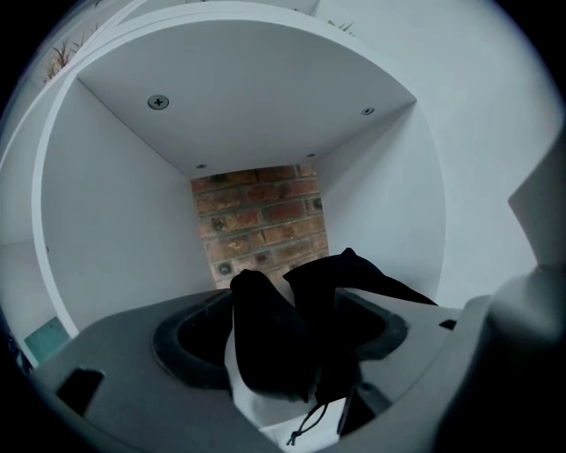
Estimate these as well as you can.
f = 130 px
In this picture, how far from the camera is the brick back wall (cm)? Round it. Format: JSON
Answer:
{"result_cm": 34}
The spot at (230, 106) vs the spot at (197, 280): is the first one nearer the camera? Format: JSON
Answer:
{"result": true}
depth of the spot at (210, 164)
In cm, please. Round it. Format: JSON
Answer:
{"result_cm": 17}
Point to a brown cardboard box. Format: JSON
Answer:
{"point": null}
